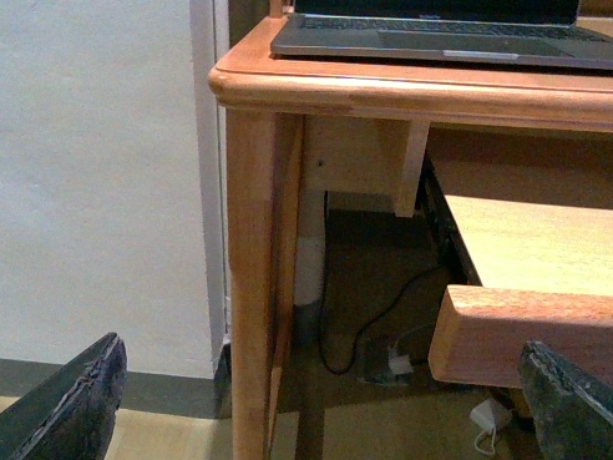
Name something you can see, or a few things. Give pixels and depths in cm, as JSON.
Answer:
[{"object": "plug", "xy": [393, 362], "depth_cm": 109.4}, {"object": "pull-out shelf", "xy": [558, 307], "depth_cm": 22.2}]

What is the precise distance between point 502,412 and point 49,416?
1052 mm

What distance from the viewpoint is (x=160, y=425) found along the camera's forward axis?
936 millimetres

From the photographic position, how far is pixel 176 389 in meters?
0.921

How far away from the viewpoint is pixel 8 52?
0.630 meters

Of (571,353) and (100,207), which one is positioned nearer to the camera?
(571,353)

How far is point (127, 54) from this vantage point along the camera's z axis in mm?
626

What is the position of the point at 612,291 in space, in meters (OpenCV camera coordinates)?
(0.161, 0.032, 0.269)

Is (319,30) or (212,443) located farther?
(212,443)

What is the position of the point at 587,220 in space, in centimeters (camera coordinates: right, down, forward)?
(18.6, -0.6, 33.9)

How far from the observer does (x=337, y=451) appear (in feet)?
3.013

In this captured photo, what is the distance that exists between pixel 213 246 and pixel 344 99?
19.30 inches

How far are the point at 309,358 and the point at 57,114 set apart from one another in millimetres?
734

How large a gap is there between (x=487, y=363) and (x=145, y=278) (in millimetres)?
664

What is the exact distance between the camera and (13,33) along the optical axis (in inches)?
24.32

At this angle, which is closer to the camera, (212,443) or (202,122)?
(202,122)

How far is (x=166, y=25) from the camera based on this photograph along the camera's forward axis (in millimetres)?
610

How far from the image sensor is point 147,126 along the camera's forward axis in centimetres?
67.1
